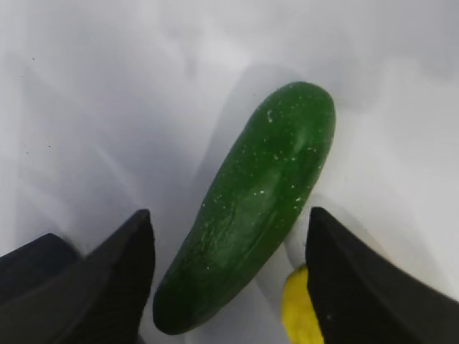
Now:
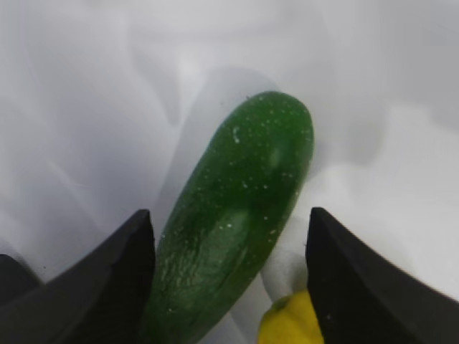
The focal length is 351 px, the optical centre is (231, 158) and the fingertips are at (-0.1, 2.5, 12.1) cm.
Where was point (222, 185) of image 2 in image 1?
[257, 158]
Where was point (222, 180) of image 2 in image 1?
[257, 154]
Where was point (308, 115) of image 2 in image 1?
[330, 100]
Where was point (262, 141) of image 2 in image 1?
[292, 121]
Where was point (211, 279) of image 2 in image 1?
[244, 239]
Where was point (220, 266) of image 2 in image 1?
[252, 228]
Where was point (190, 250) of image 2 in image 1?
[227, 214]
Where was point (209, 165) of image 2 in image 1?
[245, 142]
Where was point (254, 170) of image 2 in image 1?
[284, 145]
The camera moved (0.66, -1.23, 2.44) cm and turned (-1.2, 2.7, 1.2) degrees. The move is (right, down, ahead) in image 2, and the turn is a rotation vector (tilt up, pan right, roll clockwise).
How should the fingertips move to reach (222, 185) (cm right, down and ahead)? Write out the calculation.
In image 1: (257, 158)
Lens distortion: small
Corrected for the turn = (257, 158) rotated by (1.2, -2.7, -1.2) degrees = (240, 150)
Parallax in y = 150 - 185 = -35 px
Pixels from centre = 150 - 158 = -8 px
Depth = (focal length · move down - pixels from centre · move ahead) / parallax = (351 · (-1.23) - (-8) · 2.44) / (-35) = (-431.73 - (-19.52)) / (-35) = -412.21 / (-35) = 11.8 cm
Right of the camera = (x - centre x) · depth / focal length = (222 - 231) · 11.8 / 351 = -0.3 cm
Down from the camera = (y - centre y) · depth / focal length = (185 - 158) · 11.8 / 351 = 0.9 cm
Offset = (right, down, depth) - fingertips = (-0.3, 0.9, 11.8) - (-0.1, 2.5, 12.1) = (-0.2, -1.6, -0.3) cm
Would closing now pinch that exact spot? maybe
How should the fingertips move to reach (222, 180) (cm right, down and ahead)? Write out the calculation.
In image 1: (257, 154)
Lens distortion: small
Corrected for the turn = (257, 154) rotated by (1.2, -2.7, -1.2) degrees = (240, 146)
Parallax in y = 146 - 180 = -34 px
Pixels from centre = 146 - 158 = -12 px
Depth = (focal length · move down - pixels from centre · move ahead) / parallax = (351 · (-1.23) - (-12) · 2.44) / (-34) = (-431.73 - (-29.28)) / (-34) = -402.45 / (-34) = 11.8 cm
Right of the camera = (x - centre x) · depth / focal length = (222 - 231) · 11.8 / 351 = -0.3 cm
Down from the camera = (y - centre y) · depth / focal length = (180 - 158) · 11.8 / 351 = 0.7 cm
Offset = (right, down, depth) - fingertips = (-0.3, 0.7, 11.8) - (-0.1, 2.5, 12.1) = (-0.2, -1.8, -0.3) cm
Would closing now pinch that exact spot? maybe
